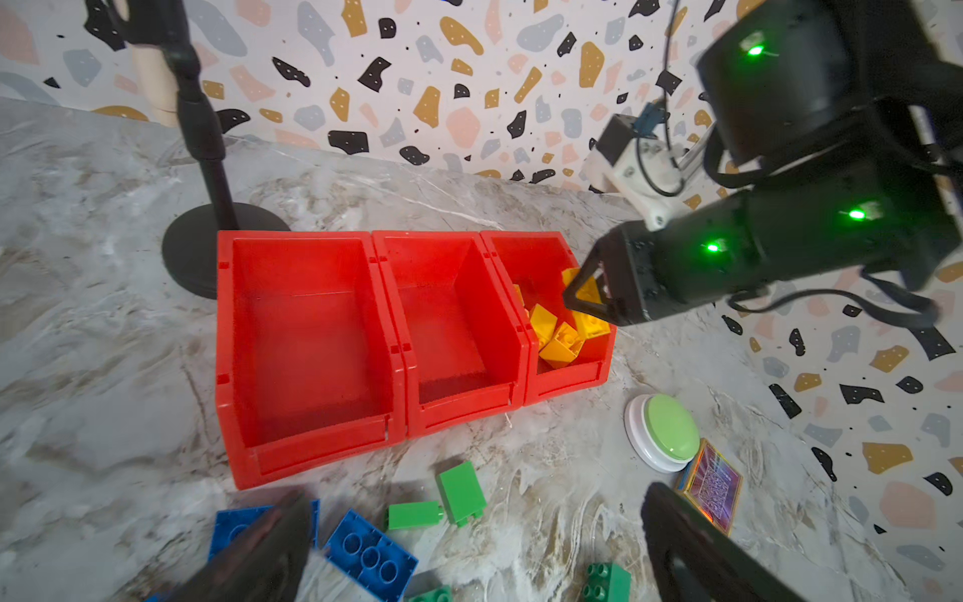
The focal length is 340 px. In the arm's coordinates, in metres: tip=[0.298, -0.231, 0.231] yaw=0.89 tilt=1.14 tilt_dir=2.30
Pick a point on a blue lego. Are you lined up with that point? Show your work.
Blue lego: pixel (362, 553)
Where the gripper would land if lowered straight down: (376, 562)
Error right in the image ≈ -0.011 m
Error up in the image ≈ 0.005 m
Image right, in the arm's axes = (cos(yaw), sin(yaw)) = (cos(0.89), sin(0.89)) = (0.629, 0.777)
Image up, in the arm's axes = (-sin(yaw), cos(yaw)) = (-0.777, 0.629)
Move = error right × image right + error up × image up = -0.011 × (0.629, 0.777) + 0.005 × (-0.777, 0.629) = (-0.011, -0.005) m
New position = tip + move = (0.298, -0.231) + (-0.011, -0.005) = (0.287, -0.236) m
Distance to move = √((-0.011)² + (-0.005)²) = 0.012 m
Lined up (within 0.02 m)? 0.012 < 0.02, so yes
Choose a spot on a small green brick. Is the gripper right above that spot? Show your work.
Small green brick: pixel (610, 580)
Where the gripper would land if lowered straight down: (376, 562)
Error right in the image ≈ 0.192 m
Error up in the image ≈ -0.009 m
Image right, in the arm's axes = (cos(yaw), sin(yaw)) = (cos(0.89), sin(0.89)) = (0.629, 0.777)
Image up, in the arm's axes = (-sin(yaw), cos(yaw)) = (-0.777, 0.629)
Move = error right × image right + error up × image up = 0.192 × (0.629, 0.777) + (-0.009) × (-0.777, 0.629) = (0.128, 0.144) m
New position = tip + move = (0.298, -0.231) + (0.128, 0.144) = (0.426, -0.087) m
Distance to move = √(0.128² + 0.144²) = 0.193 m
Lined up (within 0.02 m)? 0.193 ≥ 0.02, so no
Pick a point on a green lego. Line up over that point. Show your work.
Green lego: pixel (463, 496)
Where the gripper would land if lowered straight down: (376, 562)
Error right in the image ≈ 0.066 m
Error up in the image ≈ 0.046 m
Image right, in the arm's axes = (cos(yaw), sin(yaw)) = (cos(0.89), sin(0.89)) = (0.629, 0.777)
Image up, in the arm's axes = (-sin(yaw), cos(yaw)) = (-0.777, 0.629)
Move = error right × image right + error up × image up = 0.066 × (0.629, 0.777) + 0.046 × (-0.777, 0.629) = (0.006, 0.080) m
New position = tip + move = (0.298, -0.231) + (0.006, 0.080) = (0.304, -0.151) m
Distance to move = √(0.006² + 0.080²) = 0.080 m
Lined up to begin with (within 0.02 m)? 0.080 ≥ 0.02, so no
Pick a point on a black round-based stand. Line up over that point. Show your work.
Black round-based stand: pixel (188, 247)
Where the gripper would land if lowered straight down: (376, 562)
Error right in the image ≈ -0.214 m
Error up in the image ≈ 0.231 m
Image right, in the arm's axes = (cos(yaw), sin(yaw)) = (cos(0.89), sin(0.89)) = (0.629, 0.777)
Image up, in the arm's axes = (-sin(yaw), cos(yaw)) = (-0.777, 0.629)
Move = error right × image right + error up × image up = -0.214 × (0.629, 0.777) + 0.231 × (-0.777, 0.629) = (-0.314, -0.021) m
New position = tip + move = (0.298, -0.231) + (-0.314, -0.021) = (-0.016, -0.252) m
Distance to move = √((-0.314)² + (-0.021)²) = 0.315 m
Lined up to begin with (within 0.02 m)? 0.315 ≥ 0.02, so no
